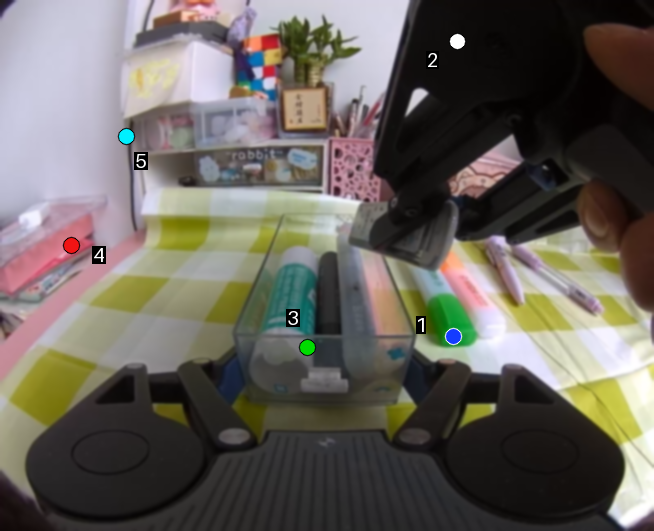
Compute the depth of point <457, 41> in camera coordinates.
0.05 m
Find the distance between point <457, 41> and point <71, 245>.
0.60 m
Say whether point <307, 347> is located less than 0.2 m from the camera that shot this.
yes
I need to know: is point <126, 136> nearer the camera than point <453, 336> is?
no
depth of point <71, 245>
0.40 m
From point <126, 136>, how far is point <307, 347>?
0.35 m
